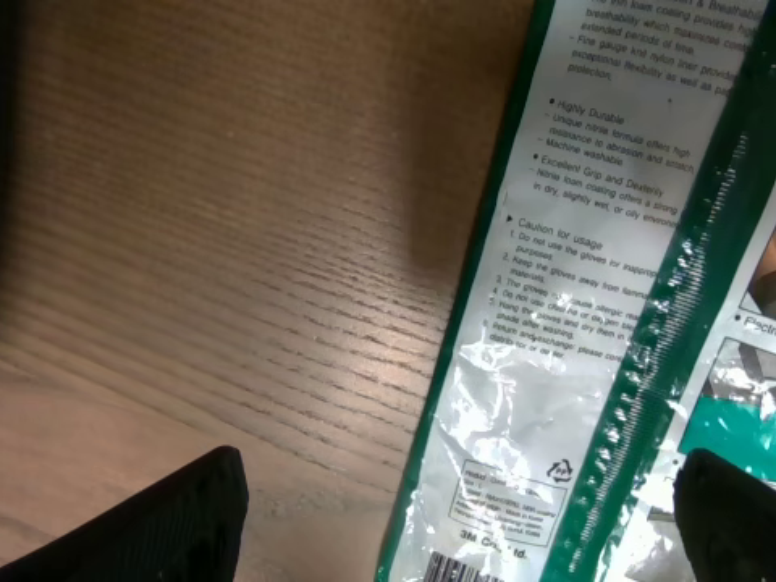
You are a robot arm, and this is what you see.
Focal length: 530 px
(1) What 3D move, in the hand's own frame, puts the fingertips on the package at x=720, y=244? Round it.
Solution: 7cm to the right / 2cm up / 6cm forward.
